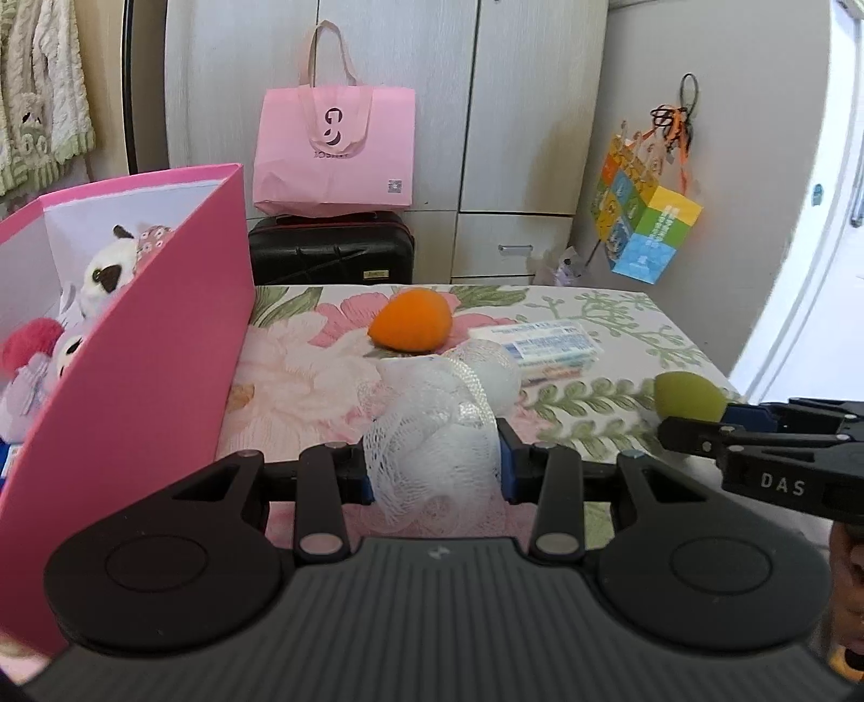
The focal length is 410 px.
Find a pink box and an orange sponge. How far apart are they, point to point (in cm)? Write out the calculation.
Pink box: pixel (130, 420), depth ≈ 9.6 cm
Orange sponge: pixel (415, 323), depth ≈ 25.3 cm
Offset across the image ≈ 8.7 cm
Depth offset = 25.3 − 9.6 = 15.7 cm
Distance = √(offset across the image² + depth offset²) = √(8.7² + 15.7²) = 17.9 cm
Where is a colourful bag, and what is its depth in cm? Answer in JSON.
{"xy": [334, 152], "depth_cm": 70.8}
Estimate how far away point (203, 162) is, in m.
0.744
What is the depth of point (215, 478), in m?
0.082
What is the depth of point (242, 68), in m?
0.648
